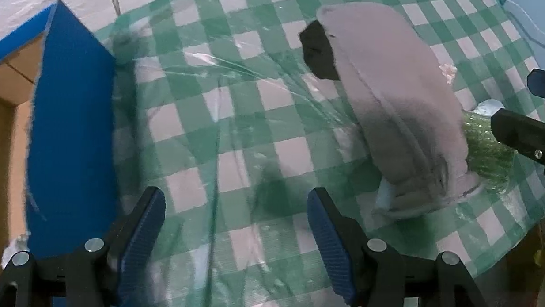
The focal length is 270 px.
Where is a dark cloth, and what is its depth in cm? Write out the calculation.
Pixel: (318, 52)
Opposite edges: (309, 23), (324, 79)
Apparent size = sqrt((324 - 309)^2 + (79 - 23)^2) = 58 px
Real size: about 6.0 cm
Distance = focal length * real size / apparent size = 270 * 6.0 / 58 = 27.9 cm
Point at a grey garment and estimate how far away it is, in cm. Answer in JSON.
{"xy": [395, 96], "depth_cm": 18.9}
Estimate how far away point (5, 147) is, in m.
0.29
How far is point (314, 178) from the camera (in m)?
0.23
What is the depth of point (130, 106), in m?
0.27
